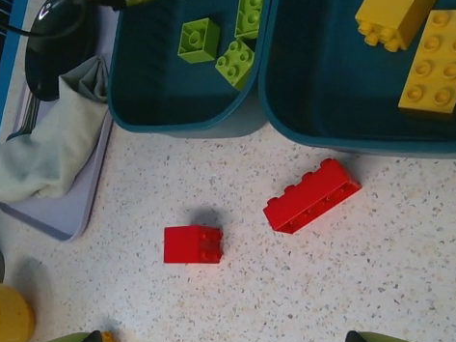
**Question:** which way does the red lego at (x=324, y=187) need to move to get to the orange lego at (x=452, y=32)? left or right? Return JSON.
**Answer:** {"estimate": "right"}

**Question:** To end up at the orange lego at (x=452, y=32), does the green lego at (x=200, y=37) have to move farther from the camera or closer to it? Return JSON.
**Answer:** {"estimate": "closer"}

**Question:** Relative to where the red lego at (x=324, y=187) is in the frame, is the orange lego at (x=452, y=32) up or down? Return JSON.
**Answer:** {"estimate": "up"}

